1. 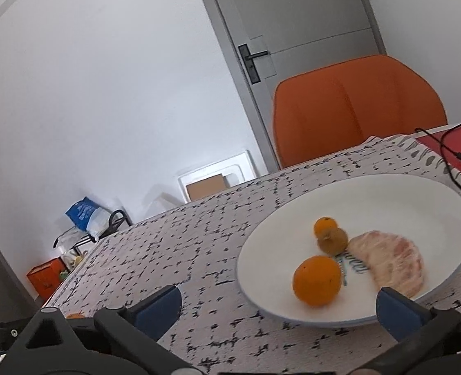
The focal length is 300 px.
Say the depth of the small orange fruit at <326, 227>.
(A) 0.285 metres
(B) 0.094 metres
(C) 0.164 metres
A
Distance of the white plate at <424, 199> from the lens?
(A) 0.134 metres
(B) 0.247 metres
B
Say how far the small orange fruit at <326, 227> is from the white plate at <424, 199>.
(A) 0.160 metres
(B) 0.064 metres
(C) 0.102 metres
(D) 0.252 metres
C
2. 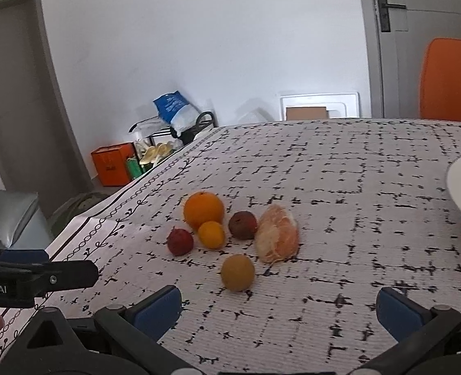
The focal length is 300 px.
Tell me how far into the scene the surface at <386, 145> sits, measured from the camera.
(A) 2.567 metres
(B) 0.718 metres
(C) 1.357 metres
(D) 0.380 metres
D
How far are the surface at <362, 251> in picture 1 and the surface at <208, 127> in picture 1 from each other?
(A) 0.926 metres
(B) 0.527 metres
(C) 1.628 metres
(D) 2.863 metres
C
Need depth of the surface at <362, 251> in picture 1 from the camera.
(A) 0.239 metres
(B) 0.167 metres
A
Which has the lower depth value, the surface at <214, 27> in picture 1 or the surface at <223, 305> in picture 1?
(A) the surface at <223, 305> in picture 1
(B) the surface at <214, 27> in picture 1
A
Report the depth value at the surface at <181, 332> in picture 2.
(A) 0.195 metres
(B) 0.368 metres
A
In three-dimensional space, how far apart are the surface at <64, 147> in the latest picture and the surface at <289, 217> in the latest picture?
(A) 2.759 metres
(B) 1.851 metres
A
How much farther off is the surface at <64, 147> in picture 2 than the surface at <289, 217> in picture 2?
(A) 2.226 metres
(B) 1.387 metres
A
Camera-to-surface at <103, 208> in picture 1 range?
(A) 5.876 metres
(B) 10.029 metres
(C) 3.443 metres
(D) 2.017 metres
D
